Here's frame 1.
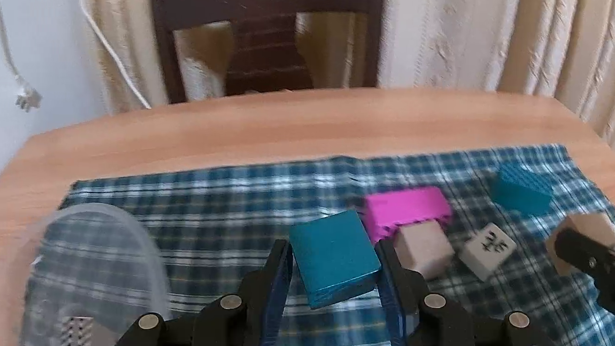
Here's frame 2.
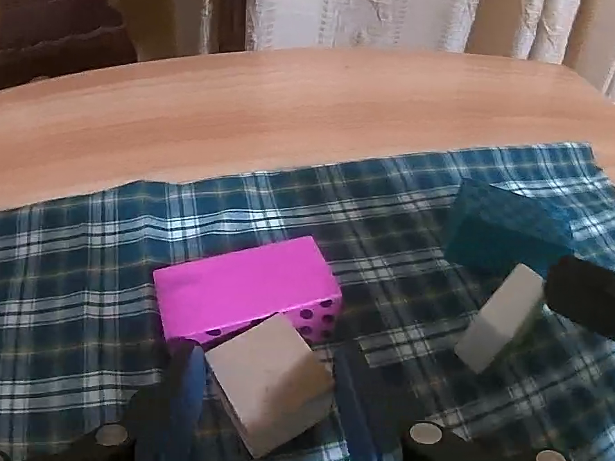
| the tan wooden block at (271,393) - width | 3.1 cm |
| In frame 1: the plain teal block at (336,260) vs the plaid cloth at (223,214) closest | the plain teal block |
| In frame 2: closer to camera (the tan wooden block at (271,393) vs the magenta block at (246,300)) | the tan wooden block |
